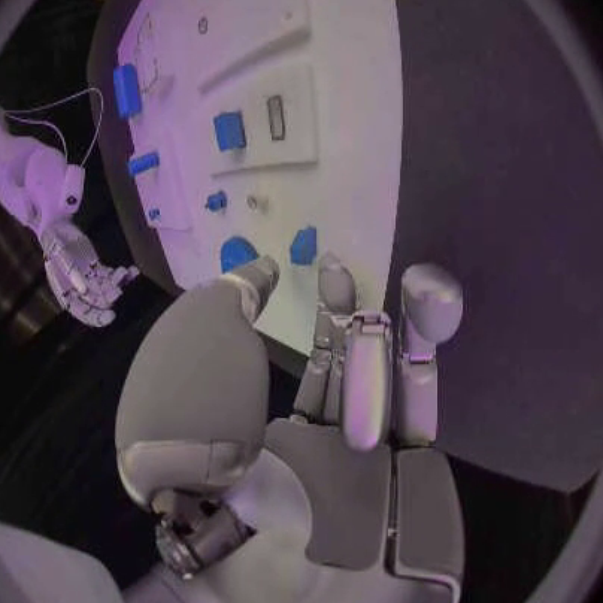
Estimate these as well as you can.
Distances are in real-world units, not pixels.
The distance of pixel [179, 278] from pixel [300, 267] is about 28 cm.
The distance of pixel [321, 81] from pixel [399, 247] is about 10 cm.
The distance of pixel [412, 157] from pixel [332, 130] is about 5 cm.
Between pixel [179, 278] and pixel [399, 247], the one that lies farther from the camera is pixel [179, 278].
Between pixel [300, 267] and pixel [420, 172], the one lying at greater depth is pixel [300, 267].
